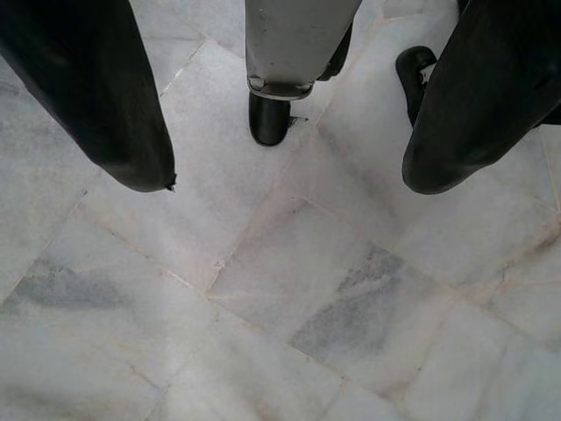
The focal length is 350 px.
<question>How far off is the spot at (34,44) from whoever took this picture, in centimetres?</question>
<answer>The spot at (34,44) sits about 7.6 cm away.</answer>
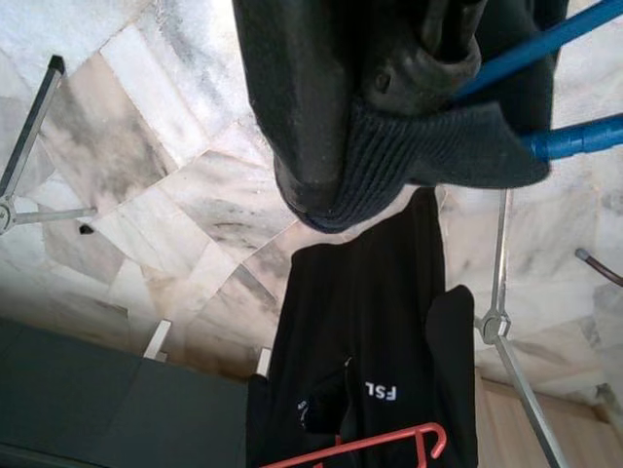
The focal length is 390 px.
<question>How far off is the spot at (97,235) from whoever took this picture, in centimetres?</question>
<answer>The spot at (97,235) sits about 119.6 cm away.</answer>
